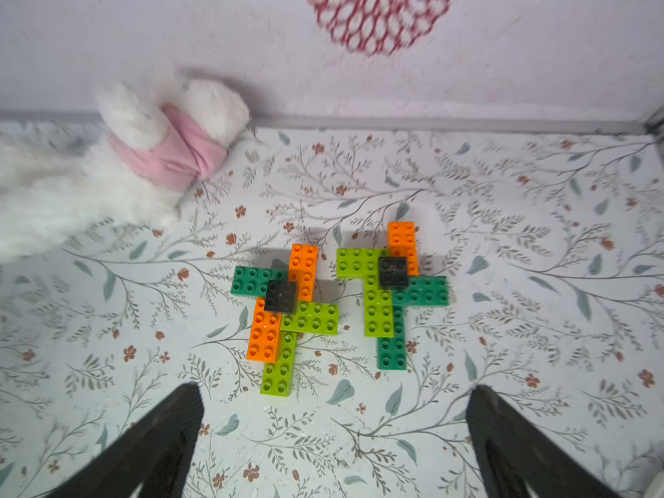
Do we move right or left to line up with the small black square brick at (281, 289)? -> Should be left.
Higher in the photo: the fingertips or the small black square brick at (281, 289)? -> In the photo, the small black square brick at (281, 289) appears higher than the fingertips.
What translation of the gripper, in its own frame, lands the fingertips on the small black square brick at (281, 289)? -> Move 6.4 centimetres left, 10.0 centimetres down and 20.3 centimetres forward.
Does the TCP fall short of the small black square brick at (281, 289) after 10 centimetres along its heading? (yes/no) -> Yes
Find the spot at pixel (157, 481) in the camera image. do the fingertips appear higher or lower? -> In the camera image, the fingertips appear higher than the spot at pixel (157, 481).
